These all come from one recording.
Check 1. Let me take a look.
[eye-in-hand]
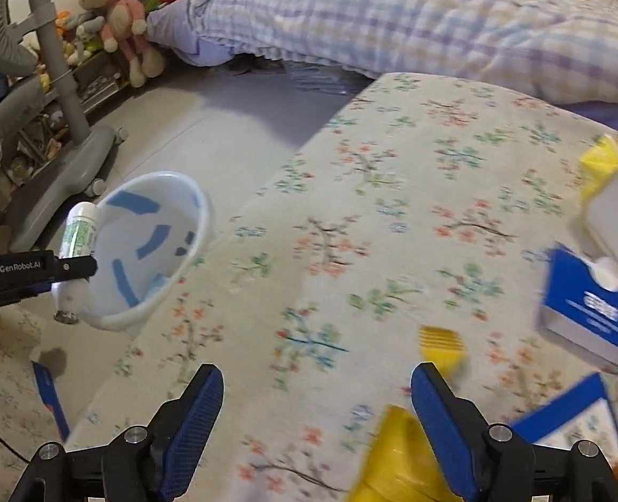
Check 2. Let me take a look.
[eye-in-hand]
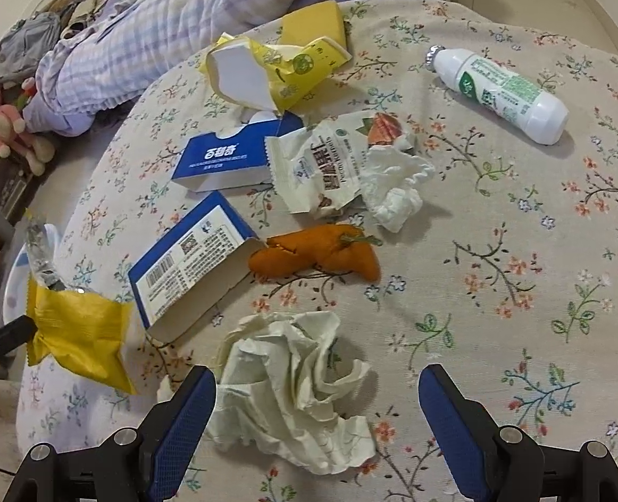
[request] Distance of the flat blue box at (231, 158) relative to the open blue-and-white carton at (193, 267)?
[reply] about 3.5 in
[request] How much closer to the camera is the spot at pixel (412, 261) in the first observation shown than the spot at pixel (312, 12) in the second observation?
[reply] 2.7 in
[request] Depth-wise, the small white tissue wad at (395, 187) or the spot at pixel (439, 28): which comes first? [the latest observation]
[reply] the small white tissue wad at (395, 187)
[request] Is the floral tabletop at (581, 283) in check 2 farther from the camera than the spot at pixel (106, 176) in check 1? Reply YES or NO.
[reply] NO
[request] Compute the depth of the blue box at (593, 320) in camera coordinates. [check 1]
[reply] about 5.4 in
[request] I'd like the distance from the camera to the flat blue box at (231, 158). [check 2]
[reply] about 9.1 in
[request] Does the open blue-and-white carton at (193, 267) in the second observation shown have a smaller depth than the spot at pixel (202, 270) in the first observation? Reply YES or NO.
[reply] YES
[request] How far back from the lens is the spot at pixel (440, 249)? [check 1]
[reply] about 8.2 in
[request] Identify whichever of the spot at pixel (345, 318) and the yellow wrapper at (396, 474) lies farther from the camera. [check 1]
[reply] the spot at pixel (345, 318)
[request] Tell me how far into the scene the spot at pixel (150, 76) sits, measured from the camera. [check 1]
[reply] about 50.4 in
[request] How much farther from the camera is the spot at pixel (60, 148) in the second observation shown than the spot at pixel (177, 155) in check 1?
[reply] 16.7 in
